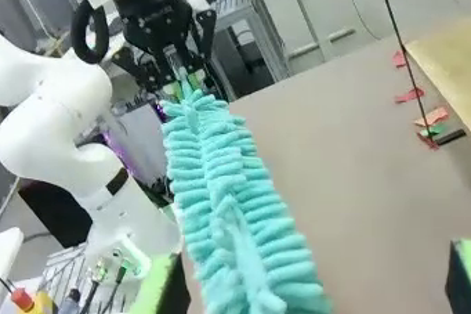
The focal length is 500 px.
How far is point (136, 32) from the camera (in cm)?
53.8
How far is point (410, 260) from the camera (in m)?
0.533
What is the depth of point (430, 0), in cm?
330.6
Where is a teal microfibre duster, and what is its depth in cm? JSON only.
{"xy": [263, 295], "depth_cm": 24.4}
